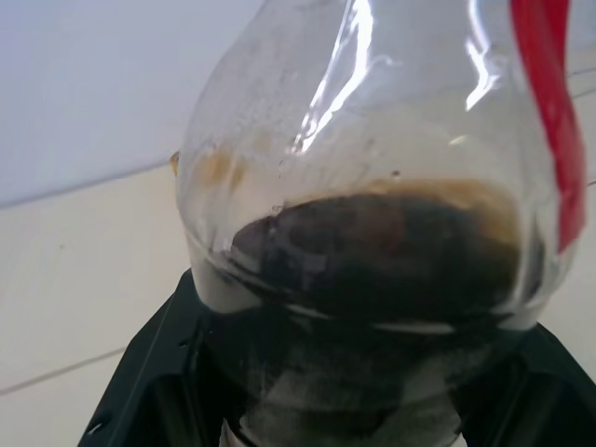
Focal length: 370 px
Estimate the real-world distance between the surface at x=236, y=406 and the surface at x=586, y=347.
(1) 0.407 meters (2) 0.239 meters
2
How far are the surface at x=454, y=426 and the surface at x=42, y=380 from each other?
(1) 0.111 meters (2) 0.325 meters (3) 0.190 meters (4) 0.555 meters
2
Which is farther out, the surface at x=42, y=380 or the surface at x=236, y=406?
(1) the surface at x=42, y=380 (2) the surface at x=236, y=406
1
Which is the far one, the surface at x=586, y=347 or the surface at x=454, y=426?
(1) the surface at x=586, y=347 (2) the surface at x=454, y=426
1
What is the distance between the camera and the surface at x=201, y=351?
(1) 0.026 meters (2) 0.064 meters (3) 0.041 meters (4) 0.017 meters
2
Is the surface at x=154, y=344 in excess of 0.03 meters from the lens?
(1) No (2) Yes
2
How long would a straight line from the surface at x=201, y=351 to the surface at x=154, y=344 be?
0.009 meters.
